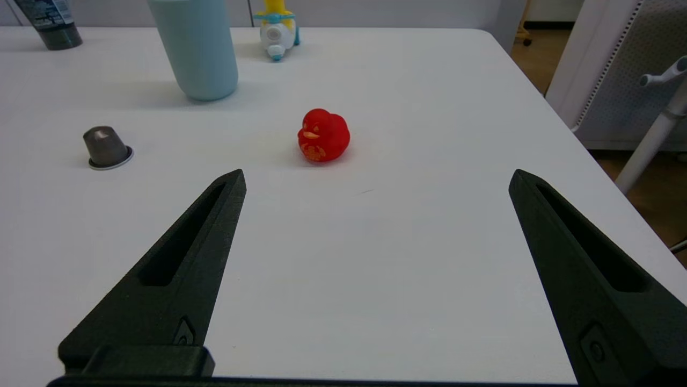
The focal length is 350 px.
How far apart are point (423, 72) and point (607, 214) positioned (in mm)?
295

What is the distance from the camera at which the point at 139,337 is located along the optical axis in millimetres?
69

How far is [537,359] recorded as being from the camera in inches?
8.90

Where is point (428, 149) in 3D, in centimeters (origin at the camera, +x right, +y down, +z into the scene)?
(9.0, -5.0, 37.1)

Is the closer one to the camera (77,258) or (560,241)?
(560,241)

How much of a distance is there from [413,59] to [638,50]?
1.047m

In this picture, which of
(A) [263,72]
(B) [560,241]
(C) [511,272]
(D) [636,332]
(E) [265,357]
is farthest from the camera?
(A) [263,72]

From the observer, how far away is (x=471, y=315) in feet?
0.806

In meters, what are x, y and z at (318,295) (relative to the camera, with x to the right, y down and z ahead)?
(-0.019, 0.074, 0.256)

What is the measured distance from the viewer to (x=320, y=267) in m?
0.271

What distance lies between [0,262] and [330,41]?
50.2 cm

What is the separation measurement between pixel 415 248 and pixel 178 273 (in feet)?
0.739

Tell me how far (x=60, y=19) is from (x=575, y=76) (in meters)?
1.514

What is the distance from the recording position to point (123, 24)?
63.2cm

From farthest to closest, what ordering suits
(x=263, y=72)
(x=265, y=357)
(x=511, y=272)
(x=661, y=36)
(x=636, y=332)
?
(x=661, y=36) > (x=263, y=72) > (x=511, y=272) > (x=265, y=357) > (x=636, y=332)

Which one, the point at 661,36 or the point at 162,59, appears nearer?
the point at 162,59

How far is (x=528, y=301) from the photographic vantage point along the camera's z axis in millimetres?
253

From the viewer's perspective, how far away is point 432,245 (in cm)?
28.6

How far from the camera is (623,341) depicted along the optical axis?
74 millimetres

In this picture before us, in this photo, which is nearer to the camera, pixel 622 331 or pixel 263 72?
pixel 622 331

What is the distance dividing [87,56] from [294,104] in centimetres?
35.9

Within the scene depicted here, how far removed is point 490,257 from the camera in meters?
0.278

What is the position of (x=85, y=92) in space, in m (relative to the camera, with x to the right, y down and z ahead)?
(-0.338, -0.134, 0.448)
